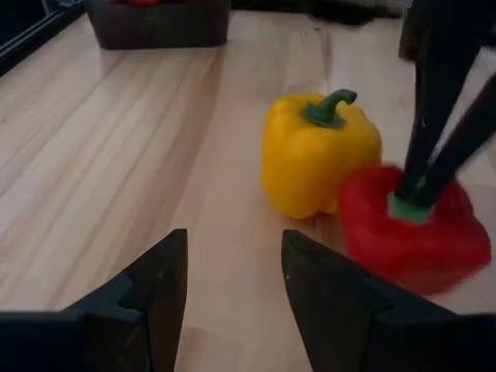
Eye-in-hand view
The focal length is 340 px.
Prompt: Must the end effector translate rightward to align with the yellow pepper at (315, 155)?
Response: Yes

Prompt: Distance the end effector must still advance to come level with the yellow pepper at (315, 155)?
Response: Roughly 9.0 cm ahead of the tips.

